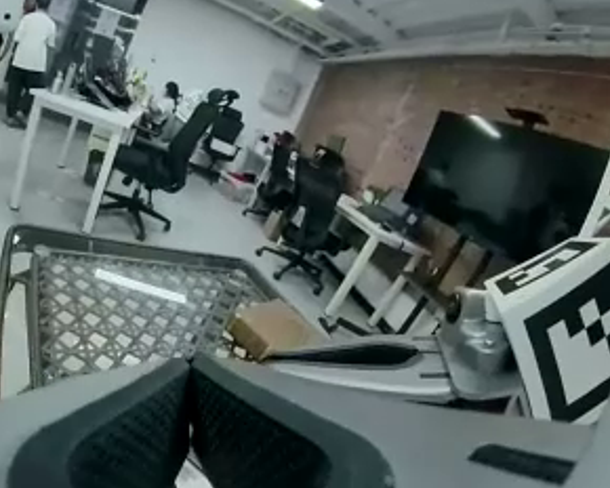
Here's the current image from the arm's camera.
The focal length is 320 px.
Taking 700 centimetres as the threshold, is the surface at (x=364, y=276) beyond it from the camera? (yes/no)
No.
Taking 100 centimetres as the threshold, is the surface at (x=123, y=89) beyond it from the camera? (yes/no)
Yes.
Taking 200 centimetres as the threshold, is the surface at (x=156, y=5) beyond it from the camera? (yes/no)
Yes.
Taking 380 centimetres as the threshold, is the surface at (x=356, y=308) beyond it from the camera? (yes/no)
No.
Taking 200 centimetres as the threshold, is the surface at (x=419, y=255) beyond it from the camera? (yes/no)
Yes.
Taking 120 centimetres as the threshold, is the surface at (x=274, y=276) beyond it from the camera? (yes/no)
Yes.
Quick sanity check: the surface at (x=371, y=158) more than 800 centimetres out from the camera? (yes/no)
No.
